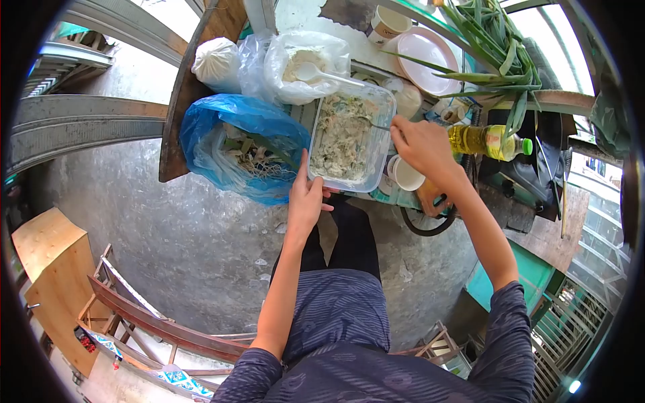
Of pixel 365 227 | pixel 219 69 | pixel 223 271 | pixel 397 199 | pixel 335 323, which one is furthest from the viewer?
pixel 223 271

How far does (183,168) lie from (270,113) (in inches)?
6.76

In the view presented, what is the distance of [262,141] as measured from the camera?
361 millimetres

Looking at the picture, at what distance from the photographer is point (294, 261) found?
30.9 cm

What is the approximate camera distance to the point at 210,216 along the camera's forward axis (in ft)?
4.056

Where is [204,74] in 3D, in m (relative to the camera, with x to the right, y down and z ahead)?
(-0.162, -0.169, 0.209)

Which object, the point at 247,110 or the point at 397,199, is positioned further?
the point at 397,199

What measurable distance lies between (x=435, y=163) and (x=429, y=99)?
0.881ft

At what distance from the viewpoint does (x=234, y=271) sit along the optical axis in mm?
1394

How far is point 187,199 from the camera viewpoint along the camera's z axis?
117.9 centimetres

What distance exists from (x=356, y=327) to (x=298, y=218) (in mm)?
266

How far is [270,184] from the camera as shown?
0.399 metres

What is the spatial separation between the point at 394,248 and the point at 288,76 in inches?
59.12

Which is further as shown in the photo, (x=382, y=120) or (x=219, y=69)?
(x=382, y=120)

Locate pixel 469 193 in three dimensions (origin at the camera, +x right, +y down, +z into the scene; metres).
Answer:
(0.212, -0.008, 0.244)

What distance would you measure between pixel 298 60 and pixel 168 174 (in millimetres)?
281

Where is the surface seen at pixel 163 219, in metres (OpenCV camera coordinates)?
(-1.184, 0.158, 1.196)

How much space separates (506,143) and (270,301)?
2.017ft

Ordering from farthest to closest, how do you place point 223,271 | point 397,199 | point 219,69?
point 223,271
point 397,199
point 219,69

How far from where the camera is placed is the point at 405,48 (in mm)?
442

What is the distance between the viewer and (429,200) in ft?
1.628

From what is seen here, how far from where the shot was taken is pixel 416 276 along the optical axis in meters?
1.755

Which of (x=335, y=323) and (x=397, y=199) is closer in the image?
(x=335, y=323)
